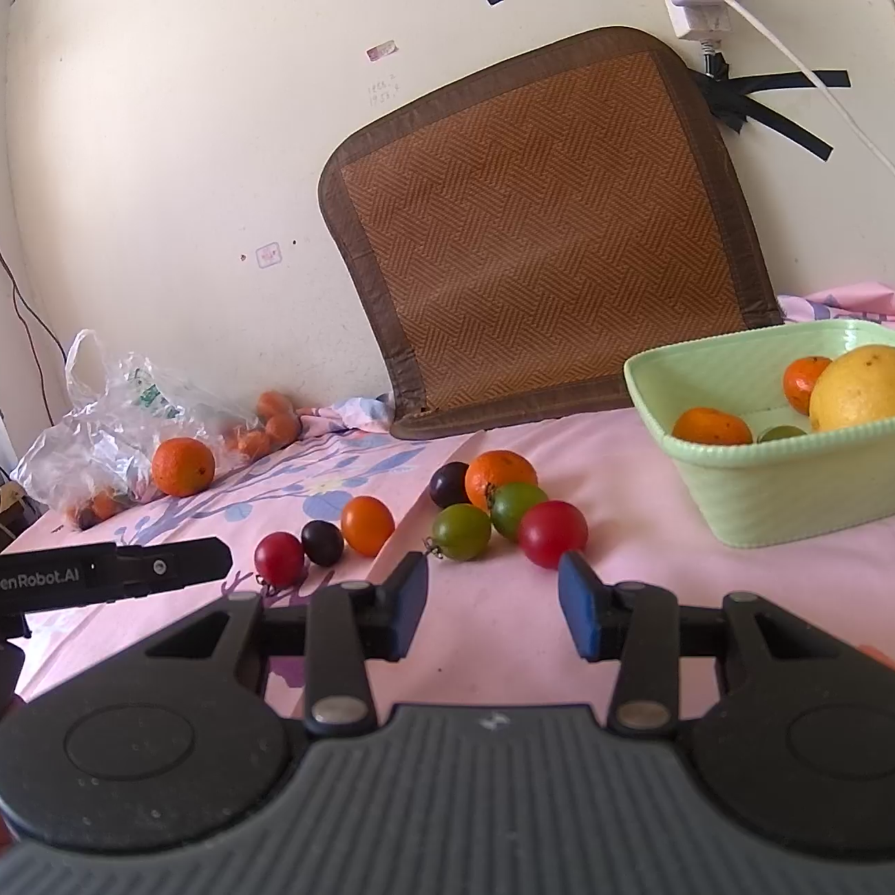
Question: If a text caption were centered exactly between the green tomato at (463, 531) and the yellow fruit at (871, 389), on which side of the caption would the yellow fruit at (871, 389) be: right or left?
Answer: right

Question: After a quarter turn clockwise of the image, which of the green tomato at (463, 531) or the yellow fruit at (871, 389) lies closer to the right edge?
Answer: the yellow fruit

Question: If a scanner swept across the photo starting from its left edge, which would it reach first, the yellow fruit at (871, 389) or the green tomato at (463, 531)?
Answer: the green tomato

